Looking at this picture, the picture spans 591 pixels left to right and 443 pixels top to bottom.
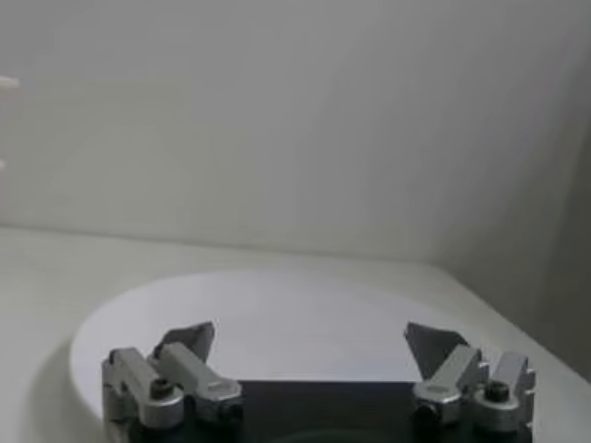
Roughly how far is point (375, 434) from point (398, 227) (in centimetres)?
60.7

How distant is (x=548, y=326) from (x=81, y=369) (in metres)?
0.731

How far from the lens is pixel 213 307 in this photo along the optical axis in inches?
18.16

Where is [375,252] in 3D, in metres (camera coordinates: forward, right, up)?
(0.735, 0.116, -0.045)

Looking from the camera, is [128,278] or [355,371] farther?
[128,278]

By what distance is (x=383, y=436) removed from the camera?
0.139m

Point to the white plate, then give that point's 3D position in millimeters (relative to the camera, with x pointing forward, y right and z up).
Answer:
(267, 315), at (476, -26, -88)

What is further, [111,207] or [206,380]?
[111,207]

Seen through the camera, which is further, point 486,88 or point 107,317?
point 486,88

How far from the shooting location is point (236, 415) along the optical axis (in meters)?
0.144

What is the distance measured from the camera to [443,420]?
14.5 centimetres

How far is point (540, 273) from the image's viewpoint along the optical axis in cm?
77.6

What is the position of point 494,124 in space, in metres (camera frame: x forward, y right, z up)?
(0.711, 0.280, 0.137)

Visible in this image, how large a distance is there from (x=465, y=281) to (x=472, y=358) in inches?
24.54

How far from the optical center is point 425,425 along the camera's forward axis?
0.145 metres

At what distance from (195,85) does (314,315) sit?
1.134ft

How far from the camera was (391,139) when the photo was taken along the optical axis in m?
0.698

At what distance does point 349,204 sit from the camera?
0.713 metres
